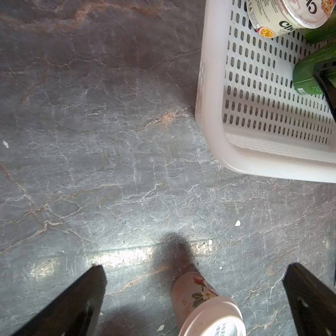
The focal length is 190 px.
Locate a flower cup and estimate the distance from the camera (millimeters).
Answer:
(200, 299), 195 millimeters

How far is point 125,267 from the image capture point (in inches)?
8.74

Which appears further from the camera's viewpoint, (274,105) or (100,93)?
(274,105)

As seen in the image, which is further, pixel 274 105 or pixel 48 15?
pixel 274 105

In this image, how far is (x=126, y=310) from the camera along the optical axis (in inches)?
9.00

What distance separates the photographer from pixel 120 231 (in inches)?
8.48

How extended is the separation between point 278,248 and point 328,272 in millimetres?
171

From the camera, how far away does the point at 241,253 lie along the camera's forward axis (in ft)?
0.884

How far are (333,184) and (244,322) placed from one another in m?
0.280

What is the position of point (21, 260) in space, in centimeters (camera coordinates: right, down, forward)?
(-13.1, 7.9, 19.4)

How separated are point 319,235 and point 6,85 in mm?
480

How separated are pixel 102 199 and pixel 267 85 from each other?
0.803 feet

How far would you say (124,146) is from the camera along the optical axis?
0.206 meters

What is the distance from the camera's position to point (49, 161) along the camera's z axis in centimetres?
19.0

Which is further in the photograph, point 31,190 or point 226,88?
point 226,88

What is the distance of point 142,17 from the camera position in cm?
19.5

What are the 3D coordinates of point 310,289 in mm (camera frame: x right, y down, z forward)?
(58, 46, 69)

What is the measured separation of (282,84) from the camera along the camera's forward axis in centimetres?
24.8
